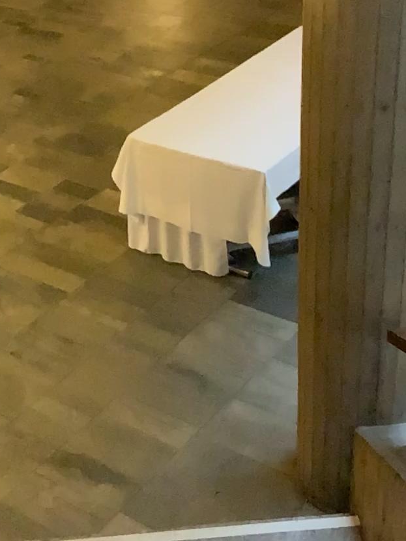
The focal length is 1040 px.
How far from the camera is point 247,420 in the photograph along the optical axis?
4803 millimetres

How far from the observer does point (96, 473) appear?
176 inches

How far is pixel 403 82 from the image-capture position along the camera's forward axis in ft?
10.6

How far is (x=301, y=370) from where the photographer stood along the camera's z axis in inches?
159

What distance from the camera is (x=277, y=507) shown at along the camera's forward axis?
4218 mm

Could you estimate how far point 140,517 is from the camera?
13.8 ft

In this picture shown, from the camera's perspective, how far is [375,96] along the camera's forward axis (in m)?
3.27

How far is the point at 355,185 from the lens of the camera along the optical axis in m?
3.44
